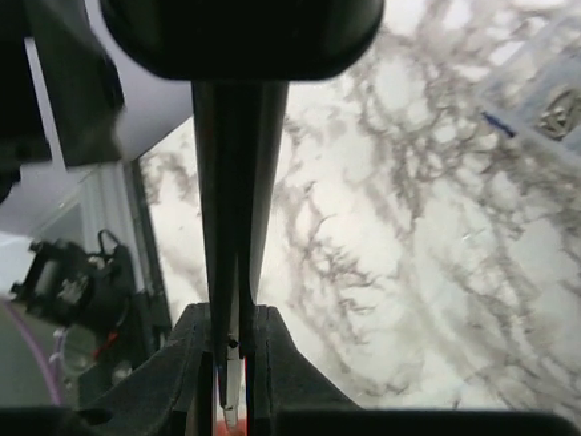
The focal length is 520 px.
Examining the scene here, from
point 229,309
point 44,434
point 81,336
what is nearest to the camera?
point 44,434

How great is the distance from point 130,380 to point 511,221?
1.383 feet

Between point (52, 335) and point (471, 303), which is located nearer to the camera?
point (471, 303)

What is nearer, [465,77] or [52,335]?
[465,77]

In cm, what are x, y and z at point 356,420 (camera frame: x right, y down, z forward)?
(0.4, 1.3, 3.2)

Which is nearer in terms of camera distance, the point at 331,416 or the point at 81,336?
the point at 331,416

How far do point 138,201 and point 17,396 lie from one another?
316mm

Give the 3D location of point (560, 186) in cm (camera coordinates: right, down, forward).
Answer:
(22.1, -2.5, 44.3)

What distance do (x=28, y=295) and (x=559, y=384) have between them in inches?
19.12

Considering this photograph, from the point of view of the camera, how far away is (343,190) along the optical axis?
1.829ft

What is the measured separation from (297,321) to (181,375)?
0.429 metres

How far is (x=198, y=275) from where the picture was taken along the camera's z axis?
60.9 cm

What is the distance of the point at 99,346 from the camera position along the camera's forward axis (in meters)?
0.630

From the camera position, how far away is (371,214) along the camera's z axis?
0.525m

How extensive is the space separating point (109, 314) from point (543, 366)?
17.93 inches

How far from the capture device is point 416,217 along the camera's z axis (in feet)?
1.634

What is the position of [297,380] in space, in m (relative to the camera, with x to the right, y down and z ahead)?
(0.001, 0.027, 0.087)

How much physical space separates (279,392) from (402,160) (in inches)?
18.82

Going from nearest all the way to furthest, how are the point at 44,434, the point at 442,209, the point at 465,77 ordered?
the point at 44,434
the point at 442,209
the point at 465,77

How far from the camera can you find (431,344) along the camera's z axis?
43.3cm

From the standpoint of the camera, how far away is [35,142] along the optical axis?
0.623ft

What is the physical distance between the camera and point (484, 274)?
1.441 feet

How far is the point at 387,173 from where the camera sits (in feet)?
1.766
